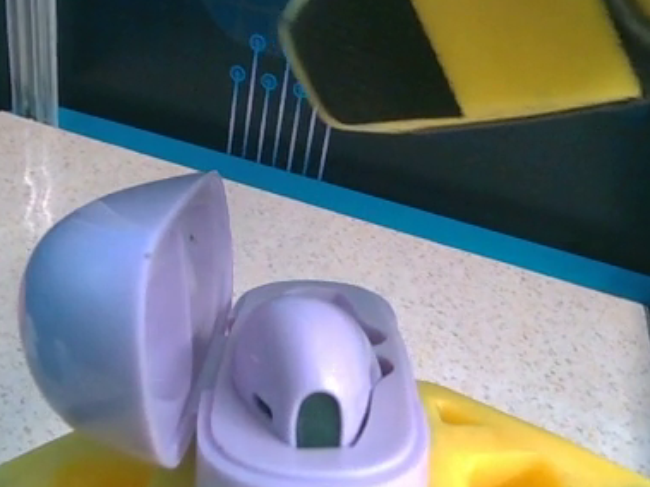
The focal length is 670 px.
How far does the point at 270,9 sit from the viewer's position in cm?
66.0

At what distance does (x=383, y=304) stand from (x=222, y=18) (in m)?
0.653

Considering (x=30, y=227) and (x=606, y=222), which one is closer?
(x=30, y=227)

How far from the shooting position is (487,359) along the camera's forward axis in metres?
0.517

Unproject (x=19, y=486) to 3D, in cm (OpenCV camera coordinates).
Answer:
(-2.9, 2.3, 6.4)

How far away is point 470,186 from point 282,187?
197 millimetres

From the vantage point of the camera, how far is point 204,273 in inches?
2.97

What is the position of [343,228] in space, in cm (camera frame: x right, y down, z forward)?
(1.8, -1.5, 64.2)

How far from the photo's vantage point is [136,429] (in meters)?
0.053

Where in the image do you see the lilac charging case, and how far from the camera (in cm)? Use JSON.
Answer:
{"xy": [309, 472], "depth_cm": 5.1}

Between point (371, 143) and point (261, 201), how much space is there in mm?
133

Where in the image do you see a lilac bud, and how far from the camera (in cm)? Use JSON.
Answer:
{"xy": [304, 372], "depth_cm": 5.4}

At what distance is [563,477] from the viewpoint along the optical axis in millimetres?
67

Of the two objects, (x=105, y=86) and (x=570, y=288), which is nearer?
(x=570, y=288)

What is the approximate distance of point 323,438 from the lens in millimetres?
53

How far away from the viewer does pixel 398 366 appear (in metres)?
0.069

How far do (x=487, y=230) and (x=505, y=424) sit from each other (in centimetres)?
64.3

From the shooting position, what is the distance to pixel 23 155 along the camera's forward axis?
66.8 centimetres

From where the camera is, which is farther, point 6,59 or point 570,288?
point 6,59
